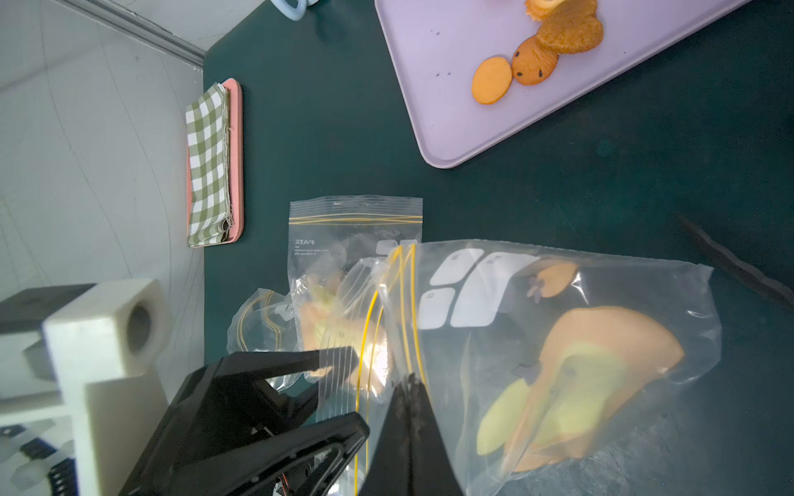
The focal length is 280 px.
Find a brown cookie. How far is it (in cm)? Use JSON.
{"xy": [572, 29], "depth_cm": 24.8}
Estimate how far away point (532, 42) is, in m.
0.27
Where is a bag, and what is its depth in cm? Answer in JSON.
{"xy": [343, 230], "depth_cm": 35.1}
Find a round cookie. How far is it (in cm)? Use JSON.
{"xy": [533, 59], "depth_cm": 26.9}
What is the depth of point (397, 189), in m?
0.35
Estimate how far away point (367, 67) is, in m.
0.39
